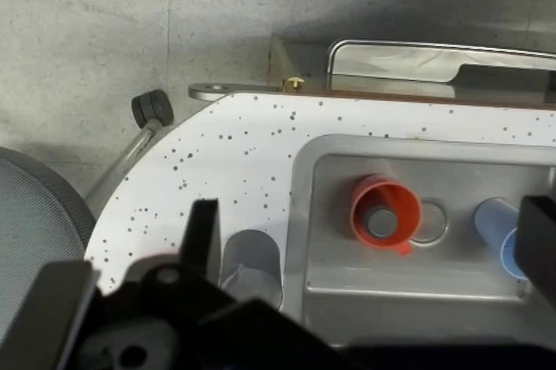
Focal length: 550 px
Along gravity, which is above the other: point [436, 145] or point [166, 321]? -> point [166, 321]
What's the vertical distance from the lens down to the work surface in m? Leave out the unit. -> 0.391
